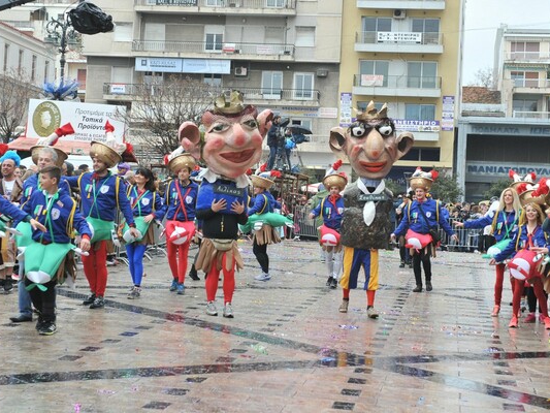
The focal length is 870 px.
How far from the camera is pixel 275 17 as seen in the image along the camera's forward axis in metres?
48.2

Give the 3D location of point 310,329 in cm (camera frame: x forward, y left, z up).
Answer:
(964, -39, -137)

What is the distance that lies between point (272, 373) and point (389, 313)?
4.78 meters

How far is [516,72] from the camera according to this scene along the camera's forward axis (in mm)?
54450

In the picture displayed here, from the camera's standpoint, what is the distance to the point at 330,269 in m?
14.8

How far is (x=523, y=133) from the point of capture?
48800mm

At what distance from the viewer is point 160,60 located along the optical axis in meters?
48.3

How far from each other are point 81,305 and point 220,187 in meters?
2.35

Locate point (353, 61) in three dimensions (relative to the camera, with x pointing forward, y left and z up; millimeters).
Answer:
(48165, -4367, 8073)

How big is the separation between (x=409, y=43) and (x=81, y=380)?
42.8m

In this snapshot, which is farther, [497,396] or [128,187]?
[128,187]

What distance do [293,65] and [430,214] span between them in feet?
115

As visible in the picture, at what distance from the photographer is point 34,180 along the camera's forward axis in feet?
31.4

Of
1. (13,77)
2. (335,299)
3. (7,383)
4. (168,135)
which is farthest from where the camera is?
(13,77)

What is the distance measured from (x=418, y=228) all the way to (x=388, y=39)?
114 ft

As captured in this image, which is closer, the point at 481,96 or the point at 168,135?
the point at 168,135

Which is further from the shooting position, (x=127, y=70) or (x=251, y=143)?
(x=127, y=70)

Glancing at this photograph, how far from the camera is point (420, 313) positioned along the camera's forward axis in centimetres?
1189

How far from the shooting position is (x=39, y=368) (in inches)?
275

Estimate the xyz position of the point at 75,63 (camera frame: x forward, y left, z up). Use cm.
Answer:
(6421, 1476, 1059)

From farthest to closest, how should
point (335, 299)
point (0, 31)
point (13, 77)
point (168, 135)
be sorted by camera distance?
point (0, 31) → point (13, 77) → point (168, 135) → point (335, 299)

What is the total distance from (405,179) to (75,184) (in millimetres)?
36402

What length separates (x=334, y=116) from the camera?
1895 inches
